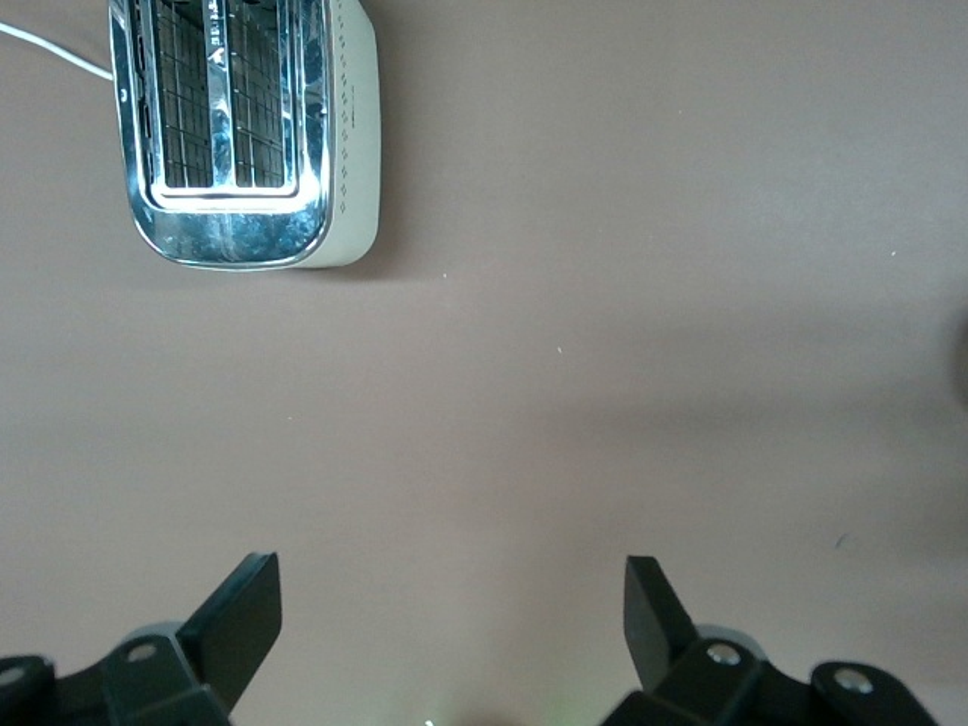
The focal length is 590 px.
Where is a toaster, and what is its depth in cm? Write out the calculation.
Position in the image: (247, 99)
Opposite edges: (120, 135), (378, 135)
Size in pixels = 378 - 120 = 258 px
Physical size ~ 19.9 cm
Distance = focal length * physical size / size in pixels = 590 * 19.9 / 258 = 45.5 cm
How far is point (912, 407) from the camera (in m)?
0.60
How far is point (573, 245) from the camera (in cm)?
58.7
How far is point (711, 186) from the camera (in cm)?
57.1
